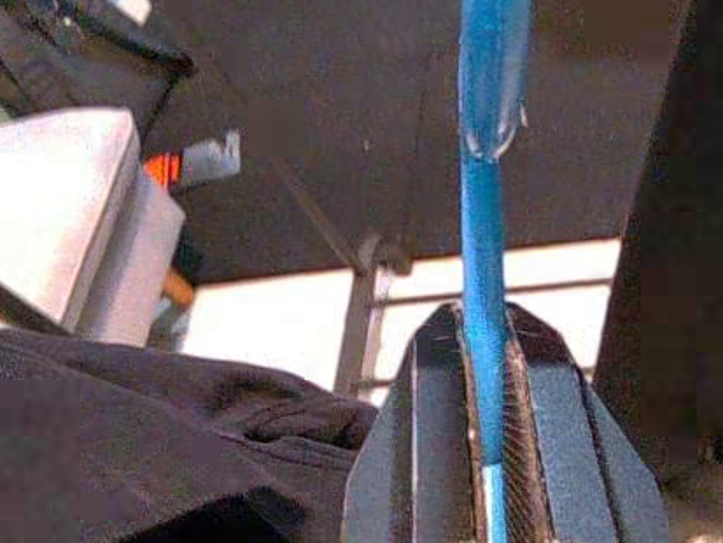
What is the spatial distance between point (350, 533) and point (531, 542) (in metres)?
0.018

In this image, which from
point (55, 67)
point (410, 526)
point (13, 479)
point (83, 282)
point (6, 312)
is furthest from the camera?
point (55, 67)

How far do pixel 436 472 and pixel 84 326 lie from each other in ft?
2.814

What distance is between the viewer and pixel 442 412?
0.259ft

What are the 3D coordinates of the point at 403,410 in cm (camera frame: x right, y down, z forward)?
(0.5, 1.6, 8.1)

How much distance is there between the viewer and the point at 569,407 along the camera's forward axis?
7.8cm

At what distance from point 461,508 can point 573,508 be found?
1.1cm

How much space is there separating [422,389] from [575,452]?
0.060 feet

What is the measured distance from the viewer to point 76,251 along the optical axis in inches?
33.19

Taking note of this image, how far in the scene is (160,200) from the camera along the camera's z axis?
102.4 centimetres

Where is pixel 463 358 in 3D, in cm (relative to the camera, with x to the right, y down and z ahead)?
(1.2, 1.0, 8.6)

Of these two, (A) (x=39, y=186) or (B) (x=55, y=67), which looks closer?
(A) (x=39, y=186)

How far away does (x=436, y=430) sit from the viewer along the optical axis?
77mm

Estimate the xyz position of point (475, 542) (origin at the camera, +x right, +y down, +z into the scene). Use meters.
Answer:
(0.011, 0.025, 0.068)

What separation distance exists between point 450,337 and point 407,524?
0.087 feet

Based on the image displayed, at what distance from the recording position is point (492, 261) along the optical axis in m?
0.082

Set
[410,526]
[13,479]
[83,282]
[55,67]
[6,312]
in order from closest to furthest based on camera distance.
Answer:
[410,526] → [13,479] → [6,312] → [83,282] → [55,67]

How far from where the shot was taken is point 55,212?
33.83 inches

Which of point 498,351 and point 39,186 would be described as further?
point 39,186

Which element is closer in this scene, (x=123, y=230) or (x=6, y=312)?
(x=6, y=312)

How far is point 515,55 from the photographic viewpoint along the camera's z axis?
0.071 metres

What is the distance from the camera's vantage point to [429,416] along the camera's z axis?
0.078 metres

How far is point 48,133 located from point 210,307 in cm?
36.2
